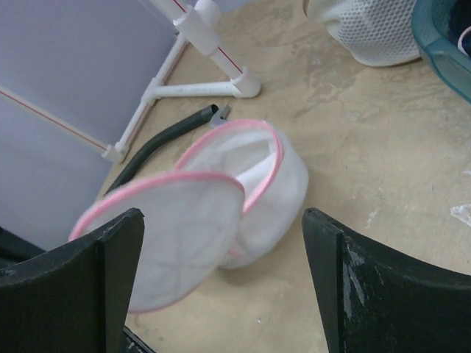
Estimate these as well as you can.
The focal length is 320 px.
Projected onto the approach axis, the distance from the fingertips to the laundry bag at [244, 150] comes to 0.165 metres.
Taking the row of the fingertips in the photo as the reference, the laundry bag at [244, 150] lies above it.
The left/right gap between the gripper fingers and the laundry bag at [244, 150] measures 0.022 metres to the right.
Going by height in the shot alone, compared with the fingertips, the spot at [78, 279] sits lower.
